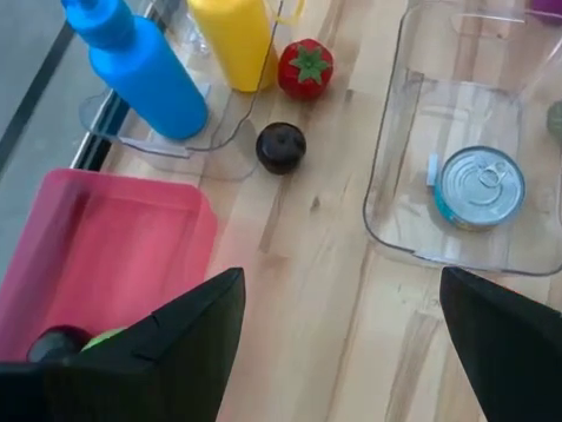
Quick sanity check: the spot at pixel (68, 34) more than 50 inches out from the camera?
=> yes
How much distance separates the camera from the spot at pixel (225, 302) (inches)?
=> 3.4 inches
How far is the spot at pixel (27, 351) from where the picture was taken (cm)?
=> 39.2 centimeters
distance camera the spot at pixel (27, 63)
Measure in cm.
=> 174.8 centimeters
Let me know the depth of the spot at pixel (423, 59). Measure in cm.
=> 46.8 centimeters
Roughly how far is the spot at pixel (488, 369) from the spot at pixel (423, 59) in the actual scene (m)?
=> 0.468 meters
